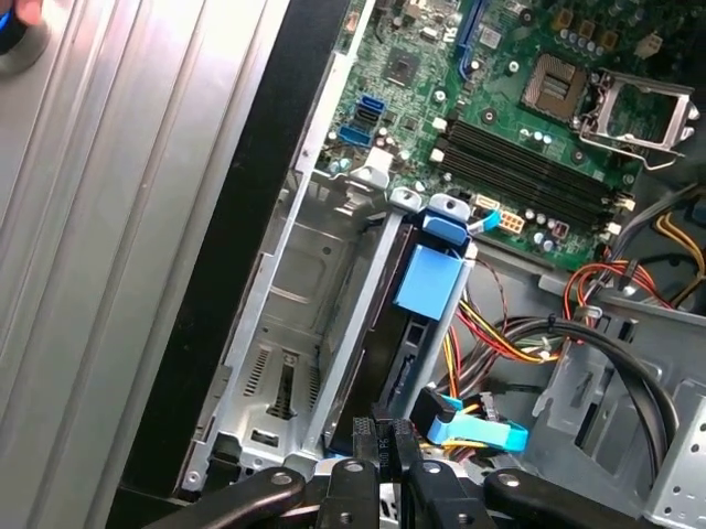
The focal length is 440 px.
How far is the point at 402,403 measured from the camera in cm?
18.8

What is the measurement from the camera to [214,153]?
317mm

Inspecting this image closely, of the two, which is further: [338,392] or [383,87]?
[383,87]

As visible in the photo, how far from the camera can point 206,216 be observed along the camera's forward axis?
32.1cm

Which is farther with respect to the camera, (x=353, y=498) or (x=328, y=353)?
(x=328, y=353)

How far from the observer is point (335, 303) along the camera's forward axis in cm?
32.2

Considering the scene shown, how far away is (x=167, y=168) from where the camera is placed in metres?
0.315

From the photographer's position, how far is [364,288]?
17.9cm

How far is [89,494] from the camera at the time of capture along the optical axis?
33.0 centimetres

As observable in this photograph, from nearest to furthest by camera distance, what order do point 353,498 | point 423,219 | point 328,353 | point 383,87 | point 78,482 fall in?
point 353,498, point 423,219, point 328,353, point 383,87, point 78,482

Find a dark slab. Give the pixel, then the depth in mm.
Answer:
[387,331], 181 mm

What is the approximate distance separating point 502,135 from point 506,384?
192mm

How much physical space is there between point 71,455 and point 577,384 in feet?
1.222

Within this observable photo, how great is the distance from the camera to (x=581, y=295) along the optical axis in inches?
12.41

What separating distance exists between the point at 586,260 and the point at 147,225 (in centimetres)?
32.9

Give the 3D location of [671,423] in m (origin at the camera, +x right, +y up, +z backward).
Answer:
(0.165, -0.080, -0.223)

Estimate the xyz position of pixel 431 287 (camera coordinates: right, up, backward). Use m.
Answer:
(0.032, -0.007, -0.177)

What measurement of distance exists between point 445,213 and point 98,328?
0.909 feet
